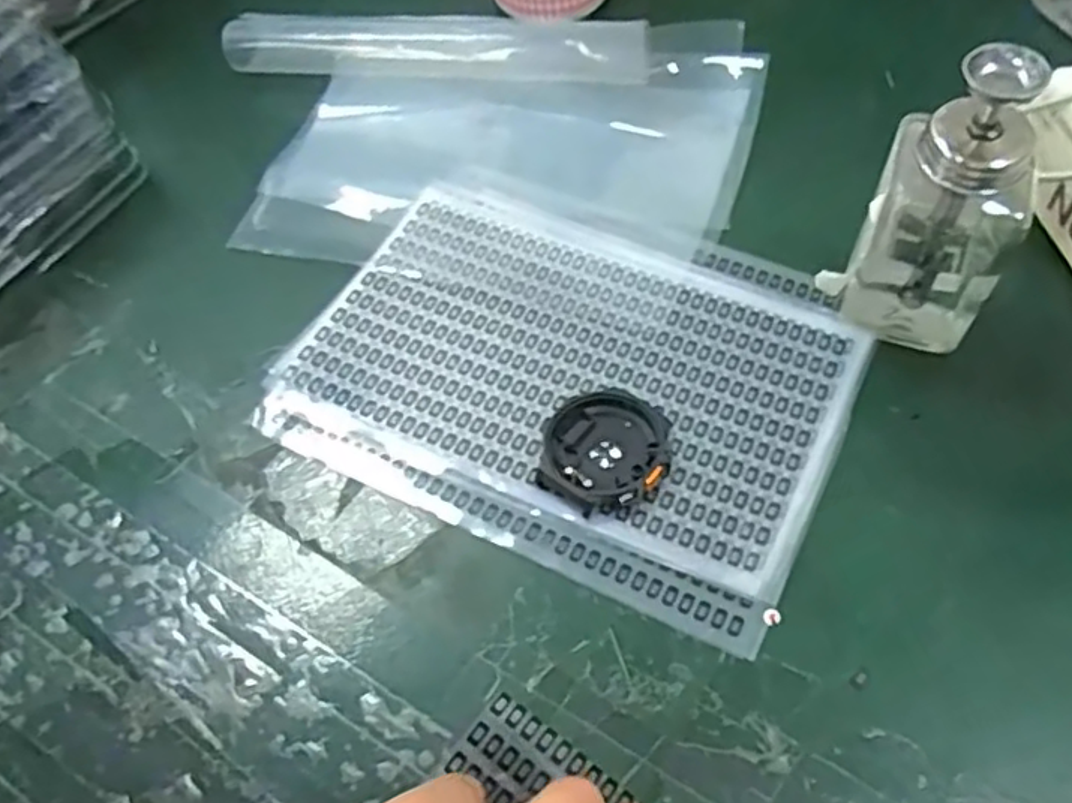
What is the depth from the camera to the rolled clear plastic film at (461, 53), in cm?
45.6
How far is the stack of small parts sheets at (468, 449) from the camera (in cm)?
36.1
